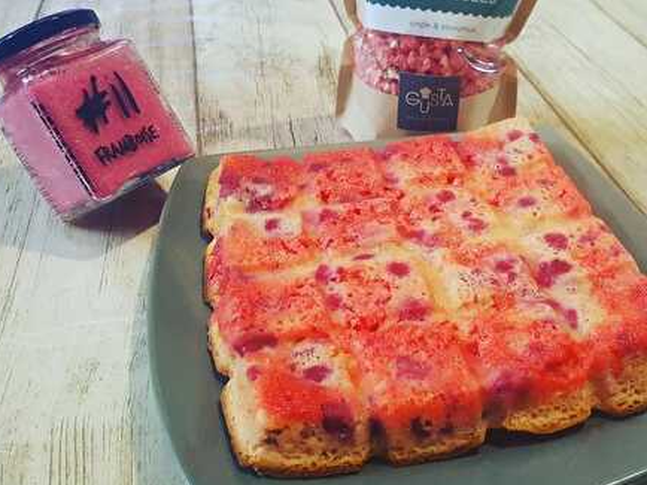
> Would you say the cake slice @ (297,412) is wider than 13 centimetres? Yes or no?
no
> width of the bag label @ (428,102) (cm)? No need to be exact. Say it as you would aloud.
three centimetres
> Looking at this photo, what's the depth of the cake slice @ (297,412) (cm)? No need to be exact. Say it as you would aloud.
forty-two centimetres
